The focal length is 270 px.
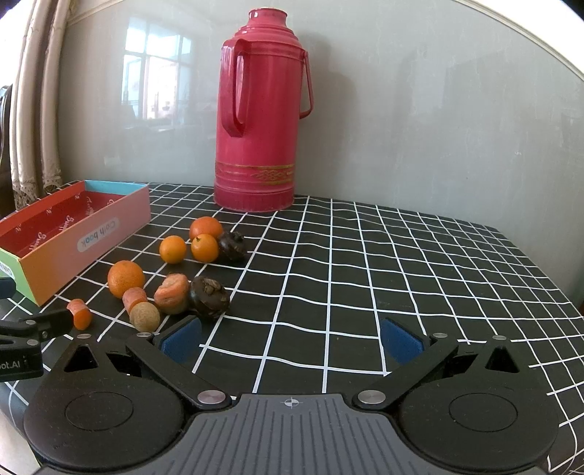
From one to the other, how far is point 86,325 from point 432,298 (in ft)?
1.16

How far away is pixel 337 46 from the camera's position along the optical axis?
42.9 cm

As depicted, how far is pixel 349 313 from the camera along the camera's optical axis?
9.83 inches

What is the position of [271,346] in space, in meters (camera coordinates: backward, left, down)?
(-0.205, 0.017, 0.074)

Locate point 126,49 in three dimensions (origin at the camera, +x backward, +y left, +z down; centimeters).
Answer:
(-44.8, 42.1, -51.2)

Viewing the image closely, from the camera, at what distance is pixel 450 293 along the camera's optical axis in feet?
0.94

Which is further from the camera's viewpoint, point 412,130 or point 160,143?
point 160,143

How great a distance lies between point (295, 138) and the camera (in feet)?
1.44

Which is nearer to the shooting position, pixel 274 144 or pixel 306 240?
pixel 306 240

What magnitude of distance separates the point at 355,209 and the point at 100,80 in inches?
29.17

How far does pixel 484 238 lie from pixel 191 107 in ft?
2.28

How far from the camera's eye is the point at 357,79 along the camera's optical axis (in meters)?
0.46

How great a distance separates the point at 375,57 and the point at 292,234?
40.4 cm

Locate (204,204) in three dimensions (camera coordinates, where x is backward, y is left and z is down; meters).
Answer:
(-0.463, 0.157, -0.084)

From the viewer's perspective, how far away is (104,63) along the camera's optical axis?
1.513 feet

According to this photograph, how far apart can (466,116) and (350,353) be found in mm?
560

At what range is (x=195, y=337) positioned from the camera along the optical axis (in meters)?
0.12

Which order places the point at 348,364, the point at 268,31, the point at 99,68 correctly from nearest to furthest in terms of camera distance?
1. the point at 348,364
2. the point at 268,31
3. the point at 99,68

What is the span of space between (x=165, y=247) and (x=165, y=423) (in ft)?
0.86

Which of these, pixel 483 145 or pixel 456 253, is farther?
pixel 483 145

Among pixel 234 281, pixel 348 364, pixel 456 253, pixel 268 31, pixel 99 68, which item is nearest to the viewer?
pixel 348 364

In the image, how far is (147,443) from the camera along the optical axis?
37 mm

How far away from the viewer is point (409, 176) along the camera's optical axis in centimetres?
53.1
